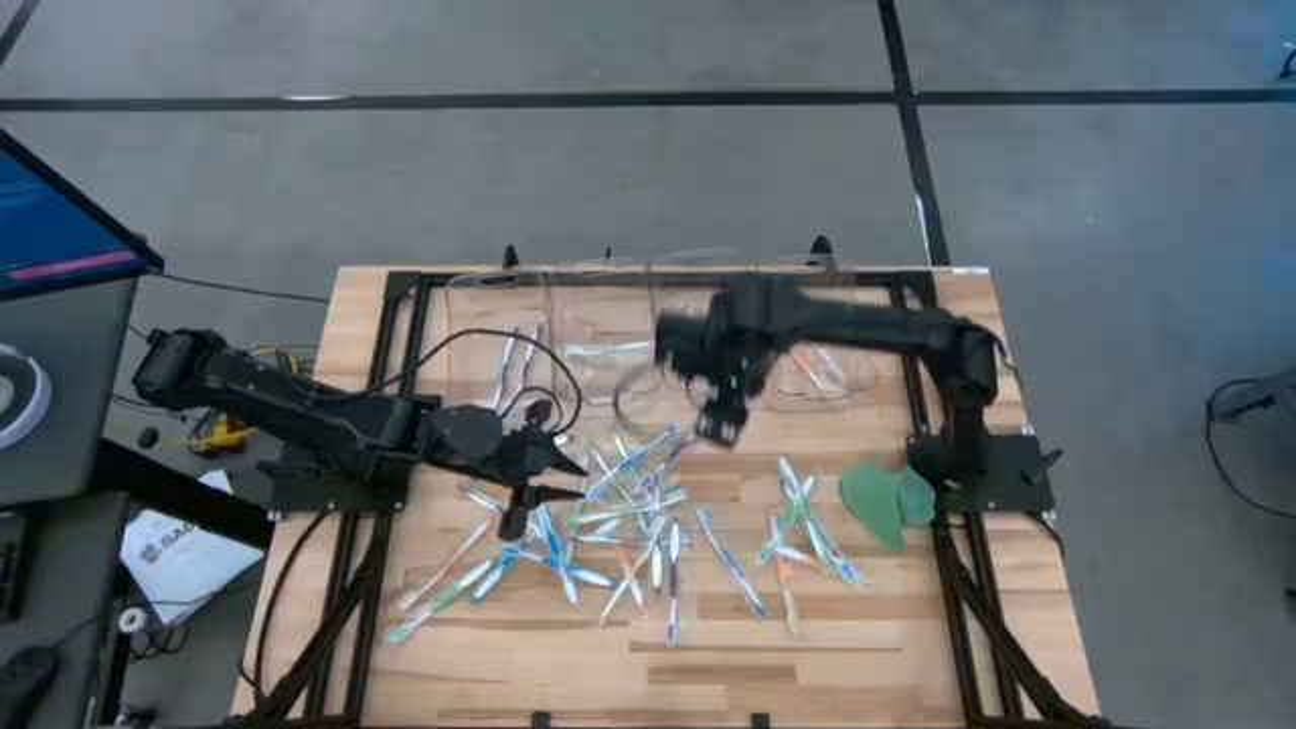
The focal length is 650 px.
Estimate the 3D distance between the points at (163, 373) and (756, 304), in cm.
64.4
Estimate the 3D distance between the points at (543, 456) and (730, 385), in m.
0.24
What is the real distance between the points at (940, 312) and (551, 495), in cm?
50.2
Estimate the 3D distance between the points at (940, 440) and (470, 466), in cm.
63.8
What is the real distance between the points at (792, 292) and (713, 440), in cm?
22.0
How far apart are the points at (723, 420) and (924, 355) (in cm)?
24.3
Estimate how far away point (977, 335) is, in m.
0.70
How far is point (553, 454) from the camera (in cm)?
83.1
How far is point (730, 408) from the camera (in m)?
0.80
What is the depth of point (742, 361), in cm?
72.4
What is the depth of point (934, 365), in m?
0.67
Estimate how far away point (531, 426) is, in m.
0.77
